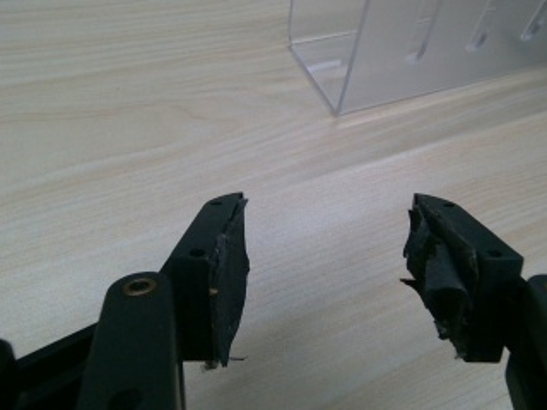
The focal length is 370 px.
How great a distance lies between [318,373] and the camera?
0.432 feet

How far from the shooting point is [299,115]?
0.200m

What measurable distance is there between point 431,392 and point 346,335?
0.036 meters

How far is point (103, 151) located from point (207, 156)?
0.048 m

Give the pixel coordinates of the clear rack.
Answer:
(414, 52)

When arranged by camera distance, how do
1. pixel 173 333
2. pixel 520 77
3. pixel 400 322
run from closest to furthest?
pixel 173 333 → pixel 400 322 → pixel 520 77

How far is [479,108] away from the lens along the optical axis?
21.1cm

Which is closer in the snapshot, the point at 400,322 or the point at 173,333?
the point at 173,333

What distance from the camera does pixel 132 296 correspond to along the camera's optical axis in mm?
66

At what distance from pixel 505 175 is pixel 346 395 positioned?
13.9 cm

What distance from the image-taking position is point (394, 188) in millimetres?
177

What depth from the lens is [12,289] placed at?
0.144m

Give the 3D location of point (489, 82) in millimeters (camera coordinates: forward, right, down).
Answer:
(224, 137, -77)

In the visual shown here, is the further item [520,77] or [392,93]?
[520,77]

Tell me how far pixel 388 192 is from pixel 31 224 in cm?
15.6

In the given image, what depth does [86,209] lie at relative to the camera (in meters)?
0.163

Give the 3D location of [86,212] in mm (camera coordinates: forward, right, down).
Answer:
(162, -79, 3)

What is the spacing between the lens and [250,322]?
14.1 centimetres
